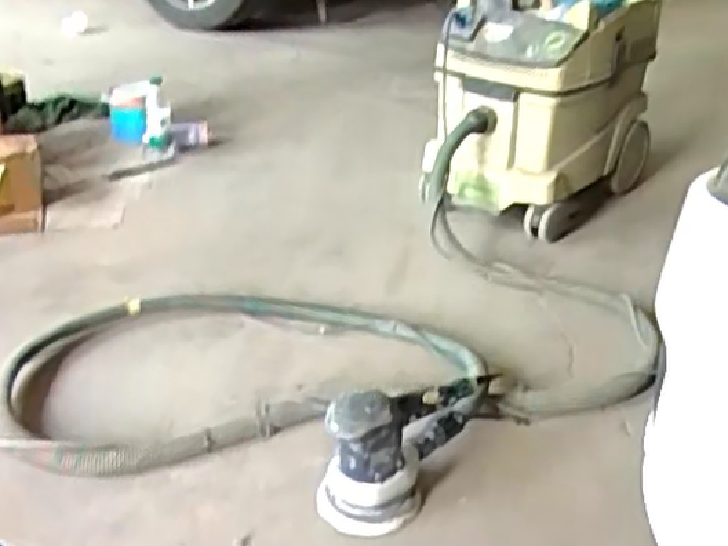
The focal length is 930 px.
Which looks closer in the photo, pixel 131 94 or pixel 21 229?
pixel 21 229

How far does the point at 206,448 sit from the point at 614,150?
155.7 centimetres

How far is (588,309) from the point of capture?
1903 mm

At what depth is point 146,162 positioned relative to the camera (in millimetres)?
2649

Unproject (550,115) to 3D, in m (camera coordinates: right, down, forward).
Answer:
(0.427, -0.361, 2.125)

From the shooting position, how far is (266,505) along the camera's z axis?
1.371m

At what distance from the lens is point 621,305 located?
6.107 feet

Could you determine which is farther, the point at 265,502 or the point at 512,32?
the point at 512,32

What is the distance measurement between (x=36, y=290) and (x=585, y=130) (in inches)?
54.05

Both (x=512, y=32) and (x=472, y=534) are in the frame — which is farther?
(x=512, y=32)

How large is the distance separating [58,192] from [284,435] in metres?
1.339

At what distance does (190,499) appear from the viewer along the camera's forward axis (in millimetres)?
1389

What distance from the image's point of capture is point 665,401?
3.375 ft

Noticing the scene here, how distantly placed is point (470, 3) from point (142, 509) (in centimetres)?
141.2

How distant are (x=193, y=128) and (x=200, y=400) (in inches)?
51.87

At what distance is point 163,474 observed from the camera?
4.645 ft

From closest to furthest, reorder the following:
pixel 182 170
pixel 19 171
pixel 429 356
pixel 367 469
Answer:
pixel 367 469, pixel 429 356, pixel 19 171, pixel 182 170

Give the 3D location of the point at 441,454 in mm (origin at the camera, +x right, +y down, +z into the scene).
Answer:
(122, 284, 1455)

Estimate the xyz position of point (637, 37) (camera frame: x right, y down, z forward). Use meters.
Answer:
(0.675, -0.579, 2.289)

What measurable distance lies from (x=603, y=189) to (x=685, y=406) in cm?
168.4

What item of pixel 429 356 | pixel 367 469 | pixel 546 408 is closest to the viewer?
pixel 367 469

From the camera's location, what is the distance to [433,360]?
70.22 inches

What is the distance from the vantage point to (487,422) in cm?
156.1
